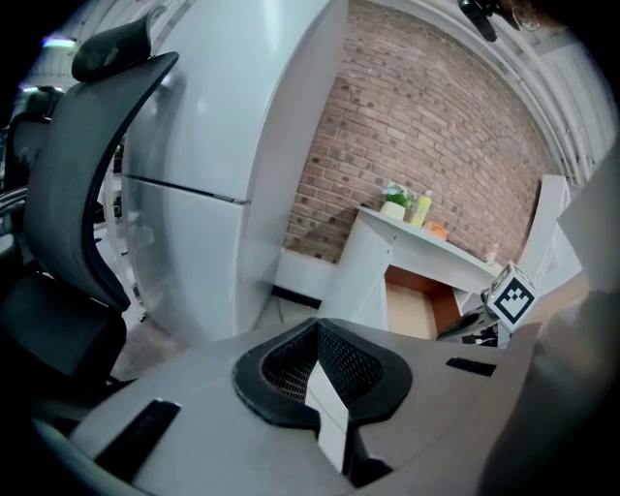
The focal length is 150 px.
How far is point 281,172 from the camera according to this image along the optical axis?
402mm

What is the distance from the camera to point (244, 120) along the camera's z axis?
7.18 inches

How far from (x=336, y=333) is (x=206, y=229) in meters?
0.298

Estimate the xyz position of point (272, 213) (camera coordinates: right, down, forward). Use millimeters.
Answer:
(-137, -111, 462)

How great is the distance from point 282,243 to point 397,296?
2.169 ft

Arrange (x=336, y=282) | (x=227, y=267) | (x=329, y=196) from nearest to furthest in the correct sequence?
(x=227, y=267) < (x=336, y=282) < (x=329, y=196)

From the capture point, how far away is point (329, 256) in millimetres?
911

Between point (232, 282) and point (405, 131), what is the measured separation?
3.416 ft

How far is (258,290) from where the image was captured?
556 millimetres

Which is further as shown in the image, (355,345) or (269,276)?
(269,276)

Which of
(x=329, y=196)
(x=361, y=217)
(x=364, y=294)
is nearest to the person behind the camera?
(x=364, y=294)

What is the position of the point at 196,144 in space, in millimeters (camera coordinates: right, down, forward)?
(-220, -191, 194)

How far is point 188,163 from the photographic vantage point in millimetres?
205

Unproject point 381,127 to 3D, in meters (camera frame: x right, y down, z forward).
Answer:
(0.359, -0.649, 0.618)

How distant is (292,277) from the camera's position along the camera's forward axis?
0.942 m

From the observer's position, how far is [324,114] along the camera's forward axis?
0.626 m

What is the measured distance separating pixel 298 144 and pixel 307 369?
59.0cm

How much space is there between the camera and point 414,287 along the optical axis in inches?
16.89

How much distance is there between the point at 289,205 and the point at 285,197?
0.432 ft

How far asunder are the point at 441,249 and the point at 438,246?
1.2 centimetres

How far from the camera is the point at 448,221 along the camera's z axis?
0.741m

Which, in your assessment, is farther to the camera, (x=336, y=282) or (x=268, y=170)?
(x=336, y=282)

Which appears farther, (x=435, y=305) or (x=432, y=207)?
(x=432, y=207)
